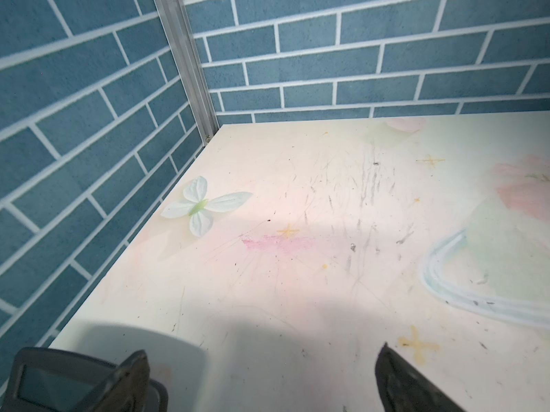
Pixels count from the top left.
Say whether point x=281, y=154 sits closer to the lens than point x=105, y=329 does. Nope
what is distance of point x=77, y=255 to the camera Approximately 25.7 centimetres
Estimate the camera's range to point x=6, y=175. Approximately 19.7 centimetres
Quick one: depth of point x=82, y=140? Approximately 26.2 centimetres
Which object lies further away from the lens, point x=525, y=325 or point x=361, y=52? Point x=361, y=52
